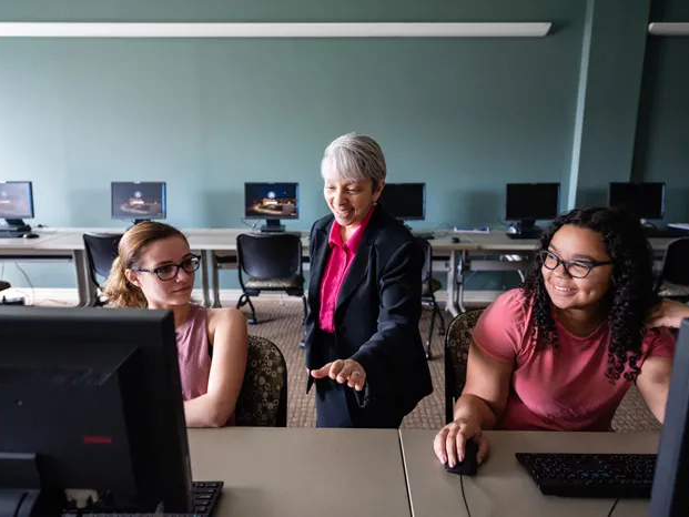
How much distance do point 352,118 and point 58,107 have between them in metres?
2.71

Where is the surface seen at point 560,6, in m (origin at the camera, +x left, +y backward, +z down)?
(-1.89, -4.13, -2.20)

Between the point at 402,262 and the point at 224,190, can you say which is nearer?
the point at 402,262

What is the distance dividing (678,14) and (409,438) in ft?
15.7

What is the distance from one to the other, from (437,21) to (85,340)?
14.3ft

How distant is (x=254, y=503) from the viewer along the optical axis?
898 millimetres

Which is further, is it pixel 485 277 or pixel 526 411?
pixel 485 277

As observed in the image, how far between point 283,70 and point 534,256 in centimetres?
361

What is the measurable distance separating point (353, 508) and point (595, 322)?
79 cm

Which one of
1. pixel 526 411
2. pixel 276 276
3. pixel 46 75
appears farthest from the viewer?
pixel 46 75

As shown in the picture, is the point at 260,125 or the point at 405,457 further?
the point at 260,125

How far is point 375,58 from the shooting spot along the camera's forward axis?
4.26 meters

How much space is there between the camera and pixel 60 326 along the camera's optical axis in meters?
0.58

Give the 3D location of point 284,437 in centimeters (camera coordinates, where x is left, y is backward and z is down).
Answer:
(14, -110, 42)

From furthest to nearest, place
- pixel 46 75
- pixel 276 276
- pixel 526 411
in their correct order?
pixel 46 75
pixel 276 276
pixel 526 411

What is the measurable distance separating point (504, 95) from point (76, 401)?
14.6 feet

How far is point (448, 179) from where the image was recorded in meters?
4.46

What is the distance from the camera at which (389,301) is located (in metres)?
1.34

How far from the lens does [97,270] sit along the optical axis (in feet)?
12.4

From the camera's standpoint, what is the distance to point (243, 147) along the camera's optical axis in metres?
4.45

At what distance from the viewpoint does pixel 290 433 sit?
1119 mm

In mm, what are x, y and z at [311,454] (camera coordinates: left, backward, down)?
(73, -1043, 430)

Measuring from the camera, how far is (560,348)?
1225mm
